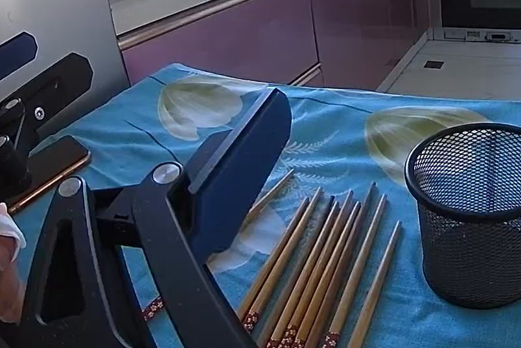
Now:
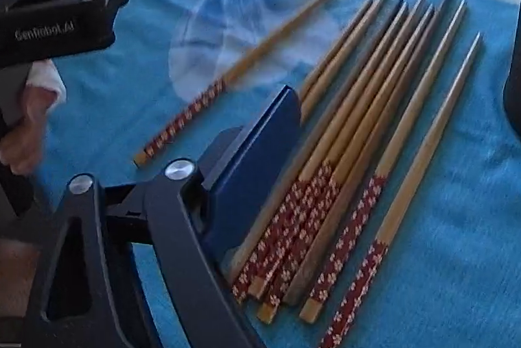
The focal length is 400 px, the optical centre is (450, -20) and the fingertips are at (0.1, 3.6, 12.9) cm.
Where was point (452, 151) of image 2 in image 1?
[387, 311]
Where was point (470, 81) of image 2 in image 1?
[395, 259]
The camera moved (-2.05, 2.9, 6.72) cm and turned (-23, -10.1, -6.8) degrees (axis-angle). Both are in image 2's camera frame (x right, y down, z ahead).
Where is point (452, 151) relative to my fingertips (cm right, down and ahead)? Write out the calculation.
Same point in image 1: (387, 311)
Lens distortion: too large to triangulate
Depth by eye: about 18.6 cm
Right of the camera: about 0.1 cm
Down from the camera: about 8.5 cm
Offset = (right, down, depth) - fingertips = (0.1, 8.5, 18.6) - (0.1, 3.6, 12.9) = (0.0, 4.9, 5.7) cm
If I closed now, would that point be between the fingertips? no
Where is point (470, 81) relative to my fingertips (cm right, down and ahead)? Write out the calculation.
Same point in image 1: (395, 259)
Lens distortion: too large to triangulate
Depth by eye: about 22.5 cm
Right of the camera = (x - centre x) * depth / focal length = (470 - 450) * 22.5 / 400 = 1.1 cm
Down from the camera = (y - centre y) * depth / focal length = (81 - (-20)) * 22.5 / 400 = 5.7 cm
Offset = (right, down, depth) - fingertips = (1.1, 5.7, 22.5) - (0.1, 3.6, 12.9) = (1.0, 2.1, 9.6) cm
If I closed now, would that point be between the fingertips? no
